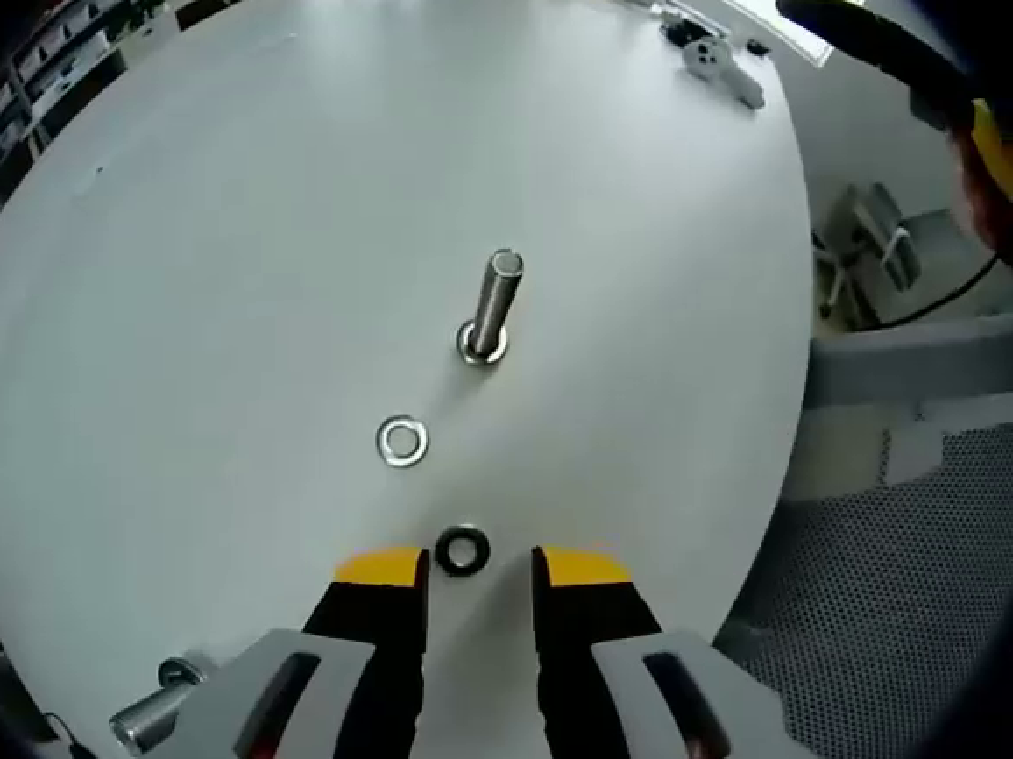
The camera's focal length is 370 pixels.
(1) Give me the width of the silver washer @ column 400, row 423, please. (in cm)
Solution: Looks like 2 cm.
